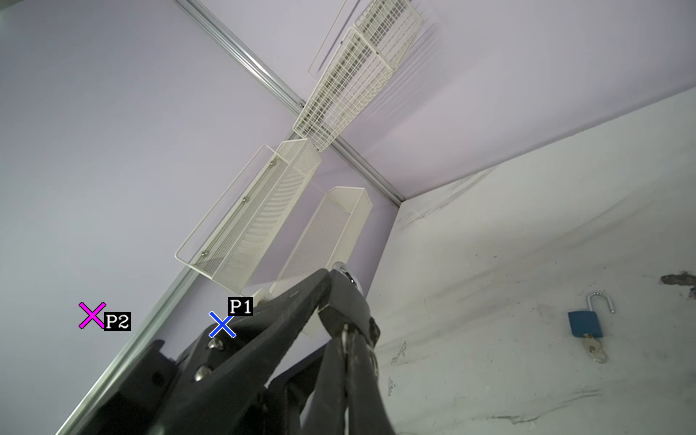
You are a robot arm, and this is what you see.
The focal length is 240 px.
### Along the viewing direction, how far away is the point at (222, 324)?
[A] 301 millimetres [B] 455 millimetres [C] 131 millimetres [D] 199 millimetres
C

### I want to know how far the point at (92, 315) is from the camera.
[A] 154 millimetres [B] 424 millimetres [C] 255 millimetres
B

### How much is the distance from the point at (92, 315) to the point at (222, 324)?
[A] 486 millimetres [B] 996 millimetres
A

